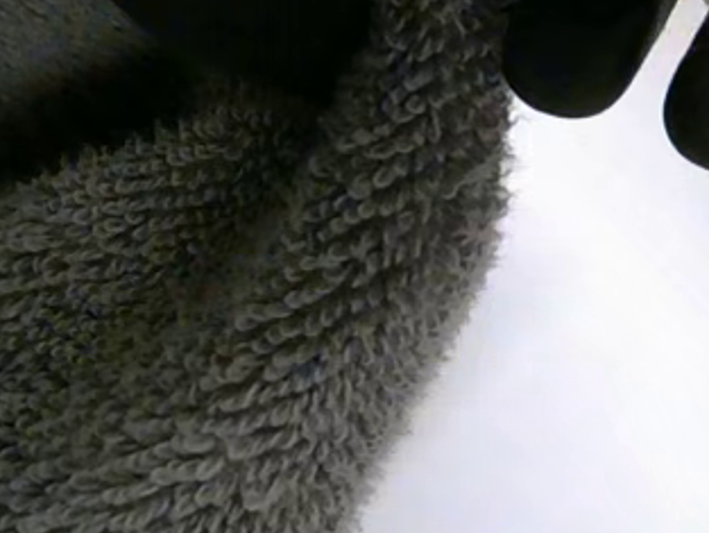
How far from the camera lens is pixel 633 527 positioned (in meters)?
0.408

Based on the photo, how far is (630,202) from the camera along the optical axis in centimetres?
49.7

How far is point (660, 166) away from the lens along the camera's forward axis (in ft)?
1.708

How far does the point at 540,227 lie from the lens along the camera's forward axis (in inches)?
18.16

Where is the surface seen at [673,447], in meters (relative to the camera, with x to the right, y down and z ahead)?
(0.158, 0.089, 0.437)

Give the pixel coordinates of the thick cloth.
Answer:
(75,388)

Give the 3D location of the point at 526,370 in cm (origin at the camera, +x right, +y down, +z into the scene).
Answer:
(8.1, 4.9, 42.1)

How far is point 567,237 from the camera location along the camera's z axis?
46.6 cm

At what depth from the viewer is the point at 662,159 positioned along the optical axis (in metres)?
0.526

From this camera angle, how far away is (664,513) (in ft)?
1.372

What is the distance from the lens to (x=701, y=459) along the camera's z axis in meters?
0.440
